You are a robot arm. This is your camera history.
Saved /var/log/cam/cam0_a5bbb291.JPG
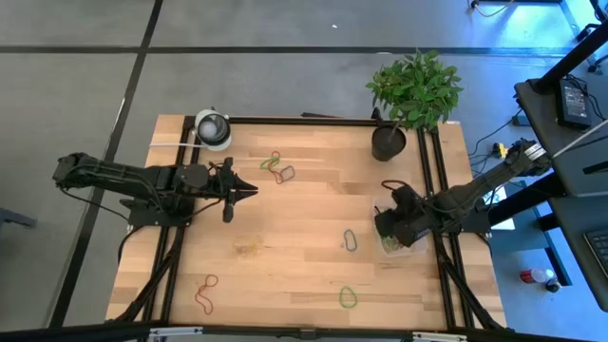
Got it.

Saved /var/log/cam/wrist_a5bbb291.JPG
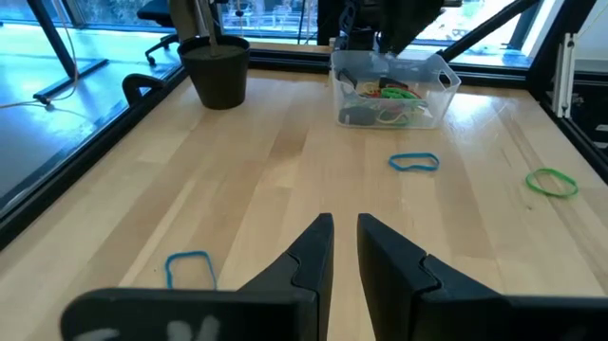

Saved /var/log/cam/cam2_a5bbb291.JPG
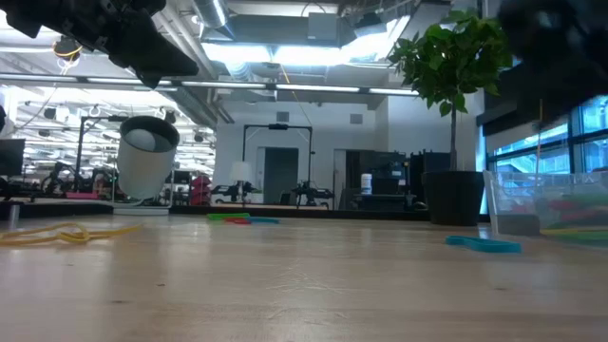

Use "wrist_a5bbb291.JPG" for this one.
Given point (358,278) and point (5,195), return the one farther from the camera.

point (5,195)

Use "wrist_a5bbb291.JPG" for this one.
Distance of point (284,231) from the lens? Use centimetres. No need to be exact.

36

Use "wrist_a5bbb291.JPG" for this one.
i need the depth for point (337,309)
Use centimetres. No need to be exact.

29

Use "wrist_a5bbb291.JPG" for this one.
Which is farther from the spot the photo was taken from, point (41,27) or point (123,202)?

point (41,27)

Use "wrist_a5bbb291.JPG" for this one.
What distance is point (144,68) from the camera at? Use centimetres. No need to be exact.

284

